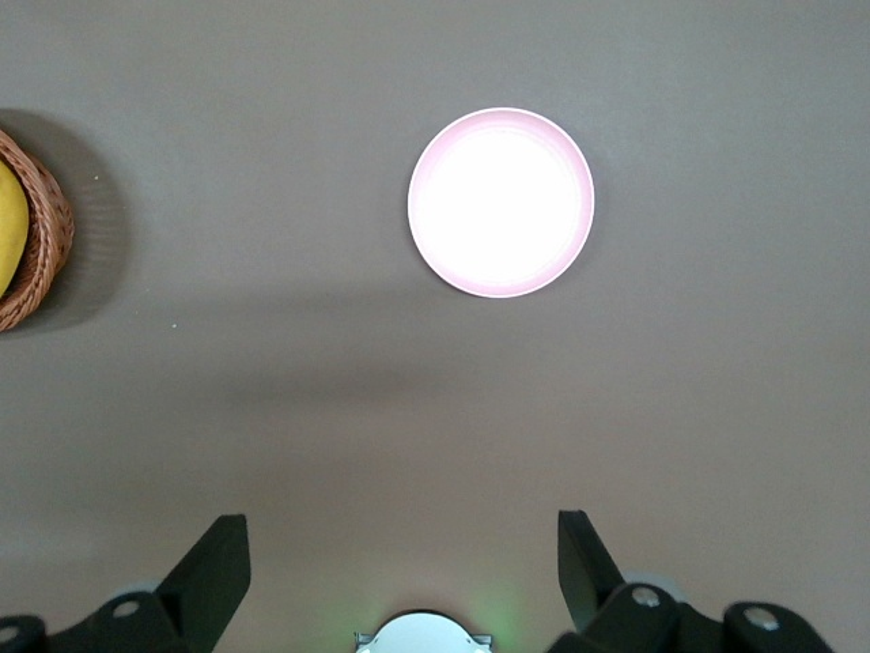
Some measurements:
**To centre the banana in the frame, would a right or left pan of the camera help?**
left

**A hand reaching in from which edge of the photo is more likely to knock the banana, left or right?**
left

